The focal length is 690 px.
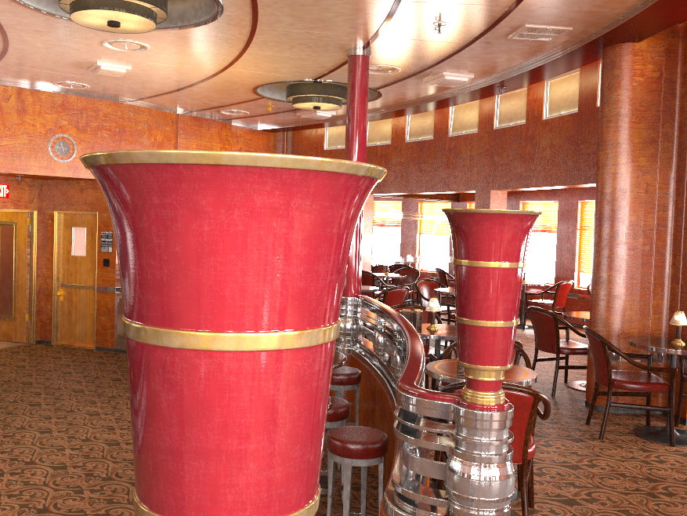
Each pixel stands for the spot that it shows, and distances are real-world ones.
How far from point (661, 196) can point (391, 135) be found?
568 cm

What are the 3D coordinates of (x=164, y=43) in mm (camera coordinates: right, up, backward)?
(-1710, 2041, -6558)

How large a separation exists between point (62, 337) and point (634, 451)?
8211 millimetres

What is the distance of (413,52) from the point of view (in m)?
6.66

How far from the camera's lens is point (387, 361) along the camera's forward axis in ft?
18.5

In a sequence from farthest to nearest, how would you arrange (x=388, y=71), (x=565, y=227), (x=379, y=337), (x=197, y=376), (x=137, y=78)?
(x=565, y=227)
(x=137, y=78)
(x=388, y=71)
(x=379, y=337)
(x=197, y=376)

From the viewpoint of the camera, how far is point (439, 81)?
25.1 ft

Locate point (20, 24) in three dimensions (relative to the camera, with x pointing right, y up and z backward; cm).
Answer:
(-285, 206, -604)

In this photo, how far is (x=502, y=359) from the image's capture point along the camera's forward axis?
8.84 feet

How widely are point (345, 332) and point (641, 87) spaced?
3374mm

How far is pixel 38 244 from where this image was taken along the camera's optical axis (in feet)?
33.5

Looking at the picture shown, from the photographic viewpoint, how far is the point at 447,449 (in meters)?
2.81

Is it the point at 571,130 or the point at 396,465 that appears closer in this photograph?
the point at 396,465

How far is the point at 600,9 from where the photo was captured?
17.0ft

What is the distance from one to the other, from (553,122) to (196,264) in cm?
783

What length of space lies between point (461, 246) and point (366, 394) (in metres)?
3.56

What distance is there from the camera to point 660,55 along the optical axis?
5.93 metres

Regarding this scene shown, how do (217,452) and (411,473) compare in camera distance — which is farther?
(411,473)

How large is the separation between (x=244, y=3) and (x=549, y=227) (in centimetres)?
809

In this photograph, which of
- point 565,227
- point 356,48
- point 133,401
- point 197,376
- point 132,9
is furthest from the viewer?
point 565,227

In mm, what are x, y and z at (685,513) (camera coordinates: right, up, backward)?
(1913, -1425, -3948)

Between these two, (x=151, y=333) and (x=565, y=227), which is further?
(x=565, y=227)

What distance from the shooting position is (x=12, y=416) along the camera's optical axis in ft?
21.7
